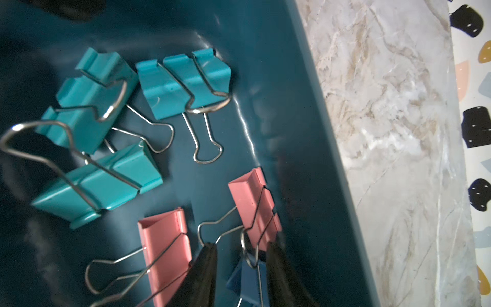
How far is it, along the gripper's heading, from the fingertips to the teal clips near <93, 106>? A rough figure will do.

25 mm.

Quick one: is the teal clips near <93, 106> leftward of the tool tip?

Yes.

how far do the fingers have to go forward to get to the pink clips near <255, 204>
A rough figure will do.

31 mm.

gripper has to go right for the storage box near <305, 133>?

Yes.

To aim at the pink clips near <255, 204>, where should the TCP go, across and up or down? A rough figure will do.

Right by 9 mm, up by 3 mm.

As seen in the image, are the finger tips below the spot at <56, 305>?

No.

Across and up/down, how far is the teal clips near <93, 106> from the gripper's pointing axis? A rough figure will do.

Left by 77 mm, up by 68 mm.

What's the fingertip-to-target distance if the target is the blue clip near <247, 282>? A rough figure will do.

43 mm.

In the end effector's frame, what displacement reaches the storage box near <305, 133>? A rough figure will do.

Right by 33 mm, up by 55 mm, forward by 25 mm.

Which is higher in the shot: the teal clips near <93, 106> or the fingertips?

The teal clips near <93, 106>.

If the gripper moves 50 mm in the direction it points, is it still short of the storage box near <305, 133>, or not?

No.

